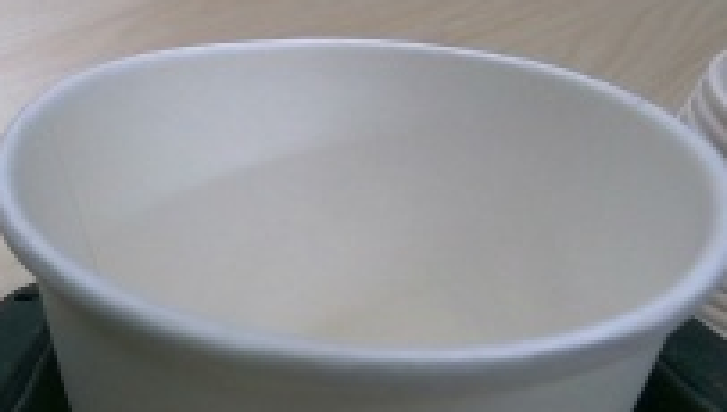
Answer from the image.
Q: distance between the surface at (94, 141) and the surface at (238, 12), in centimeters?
around 34.0 cm
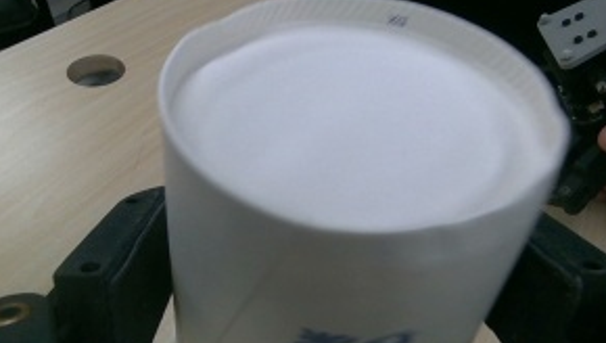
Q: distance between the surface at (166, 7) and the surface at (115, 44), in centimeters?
around 8.9 cm
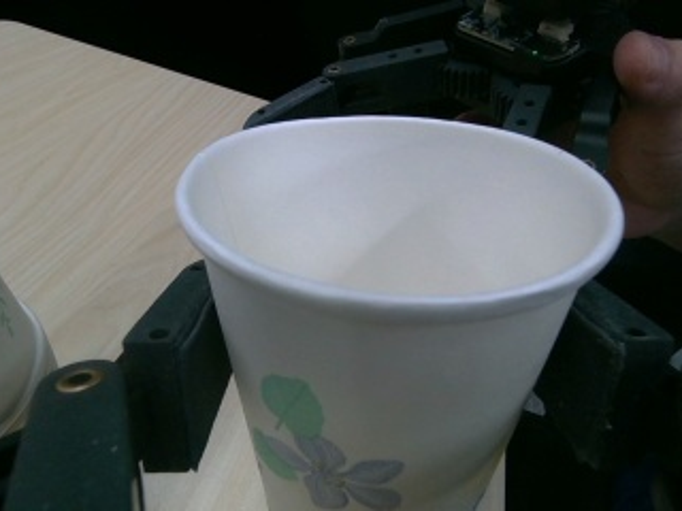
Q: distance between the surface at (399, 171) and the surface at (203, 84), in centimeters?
around 46.5 cm
